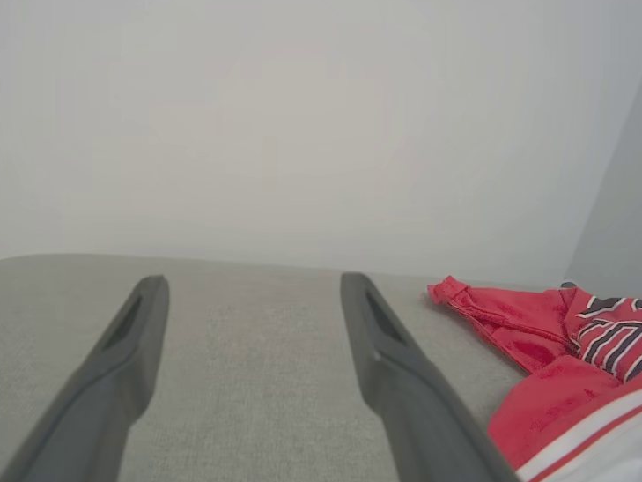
<question>nearer the camera? the spot at pixel [475, 176] or the spot at pixel [585, 414]</question>
<answer>spot at pixel [585, 414]</answer>
<question>What's the camera depth reading for the garment at pixel [631, 386]? Measure in cm. Just the number.</question>
<answer>28</answer>
<question>At what distance from the camera does the spot at pixel [474, 7] appear? Measure in cm. Just the number.</question>
<answer>63</answer>
<question>Guess how far the spot at pixel [17, 65] is from the lens. Measure in cm. Just the number.</question>
<answer>57</answer>
<question>Which of the spot at pixel [2, 49] and the spot at pixel [164, 409] is at the front, depth-wise?</question>
<answer>spot at pixel [164, 409]</answer>
